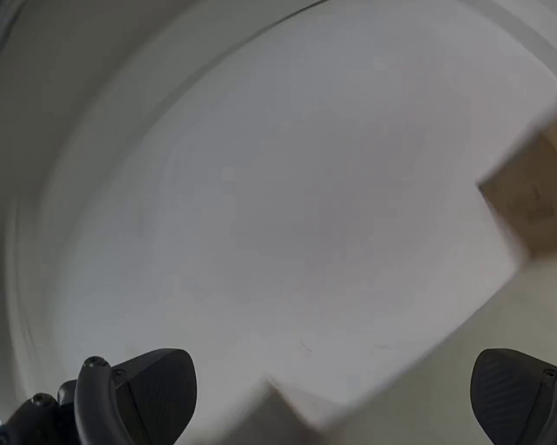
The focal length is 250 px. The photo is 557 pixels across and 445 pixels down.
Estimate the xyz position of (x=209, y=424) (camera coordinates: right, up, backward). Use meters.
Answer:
(-0.553, -1.331, -1.265)

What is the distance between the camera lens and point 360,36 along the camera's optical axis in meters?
1.507

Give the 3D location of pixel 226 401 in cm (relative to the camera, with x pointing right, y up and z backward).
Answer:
(-38.1, -108.6, -125.7)

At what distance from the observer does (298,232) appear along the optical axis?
132.1 centimetres

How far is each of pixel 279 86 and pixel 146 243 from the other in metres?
1.561

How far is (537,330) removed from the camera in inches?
14.70

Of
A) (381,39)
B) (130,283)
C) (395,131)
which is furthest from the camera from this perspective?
(130,283)

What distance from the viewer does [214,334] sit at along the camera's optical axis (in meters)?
1.391

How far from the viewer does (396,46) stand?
136.5cm

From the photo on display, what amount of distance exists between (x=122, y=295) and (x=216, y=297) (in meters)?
1.120

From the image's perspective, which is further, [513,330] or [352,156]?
[352,156]

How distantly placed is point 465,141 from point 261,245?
1318mm

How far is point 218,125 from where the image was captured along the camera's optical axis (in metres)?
1.811

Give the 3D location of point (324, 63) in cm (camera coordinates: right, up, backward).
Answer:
(28.0, 118.5, -156.6)

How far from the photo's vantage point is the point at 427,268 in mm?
1003

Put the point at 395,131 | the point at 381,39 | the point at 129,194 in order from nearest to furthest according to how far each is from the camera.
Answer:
the point at 395,131
the point at 381,39
the point at 129,194

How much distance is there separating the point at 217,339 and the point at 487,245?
5.260ft

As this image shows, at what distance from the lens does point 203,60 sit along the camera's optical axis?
5.989ft

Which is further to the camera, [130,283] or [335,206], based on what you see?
[130,283]

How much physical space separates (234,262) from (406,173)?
1095mm

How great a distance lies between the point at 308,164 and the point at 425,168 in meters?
0.662

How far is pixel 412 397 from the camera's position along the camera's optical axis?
26.72 inches
